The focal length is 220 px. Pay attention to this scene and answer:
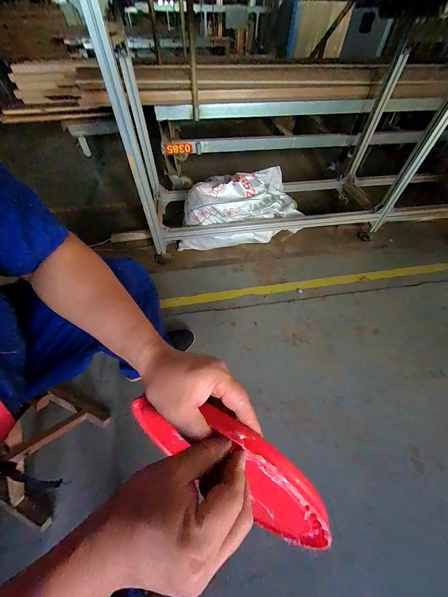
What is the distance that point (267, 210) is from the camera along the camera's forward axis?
0.931m

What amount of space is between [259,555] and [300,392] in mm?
400

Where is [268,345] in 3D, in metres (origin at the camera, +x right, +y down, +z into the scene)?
(0.163, 0.174, 0.801)

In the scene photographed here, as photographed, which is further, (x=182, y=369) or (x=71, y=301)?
(x=71, y=301)

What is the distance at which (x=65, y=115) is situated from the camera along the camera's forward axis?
1.638m

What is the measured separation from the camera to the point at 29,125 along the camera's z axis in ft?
5.442

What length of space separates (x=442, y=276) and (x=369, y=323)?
1.479 feet

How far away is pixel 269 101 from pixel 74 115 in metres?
1.629

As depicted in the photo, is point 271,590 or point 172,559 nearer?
point 172,559

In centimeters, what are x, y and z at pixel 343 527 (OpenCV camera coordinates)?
(28.2, 54.1, 51.2)

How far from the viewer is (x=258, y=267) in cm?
102.3

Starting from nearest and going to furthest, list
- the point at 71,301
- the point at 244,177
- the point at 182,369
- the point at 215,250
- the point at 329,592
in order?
the point at 182,369 < the point at 71,301 < the point at 329,592 < the point at 244,177 < the point at 215,250

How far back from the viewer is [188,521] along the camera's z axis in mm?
156

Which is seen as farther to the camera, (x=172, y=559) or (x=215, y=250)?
(x=215, y=250)

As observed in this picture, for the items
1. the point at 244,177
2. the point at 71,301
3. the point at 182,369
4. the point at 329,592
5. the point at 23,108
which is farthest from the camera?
the point at 23,108

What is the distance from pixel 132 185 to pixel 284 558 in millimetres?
2061

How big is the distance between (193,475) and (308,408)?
610mm

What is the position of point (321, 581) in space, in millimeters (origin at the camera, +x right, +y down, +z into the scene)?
(216, 628, 481)

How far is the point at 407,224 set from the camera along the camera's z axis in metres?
1.097

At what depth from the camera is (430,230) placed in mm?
1092

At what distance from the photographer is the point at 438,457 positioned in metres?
0.590

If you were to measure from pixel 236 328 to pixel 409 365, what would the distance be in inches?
23.94

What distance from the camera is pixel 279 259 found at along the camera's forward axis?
1.047 metres
